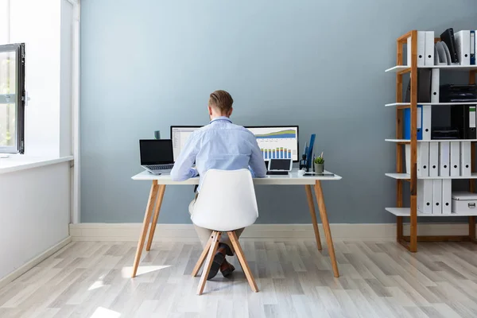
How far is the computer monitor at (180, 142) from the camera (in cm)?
396.1
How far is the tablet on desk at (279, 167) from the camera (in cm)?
370.9
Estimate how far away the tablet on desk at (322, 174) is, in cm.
347.5
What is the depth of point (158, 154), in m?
3.705
